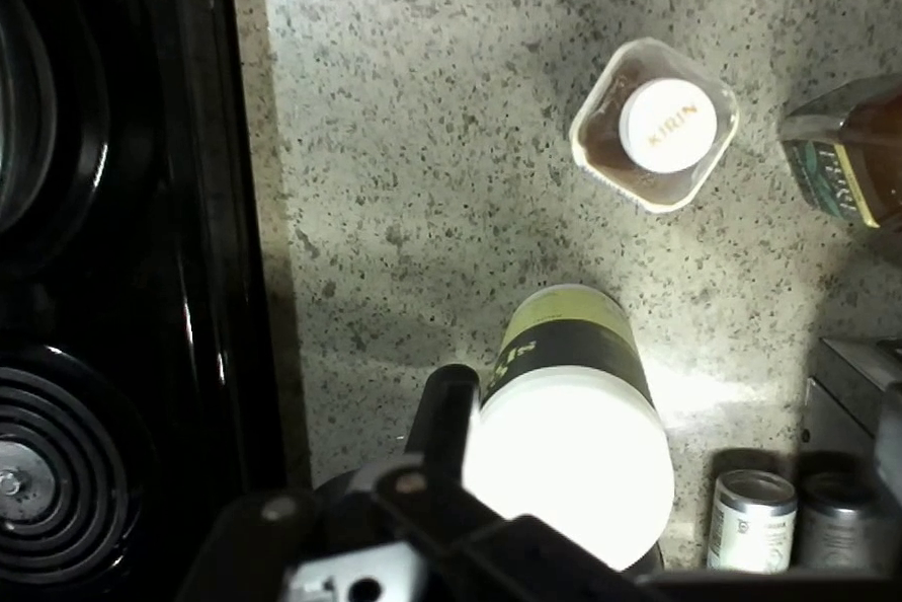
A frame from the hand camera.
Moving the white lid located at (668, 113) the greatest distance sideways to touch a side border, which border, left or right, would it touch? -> Left.
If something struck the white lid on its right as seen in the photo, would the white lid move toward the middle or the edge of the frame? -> The middle.
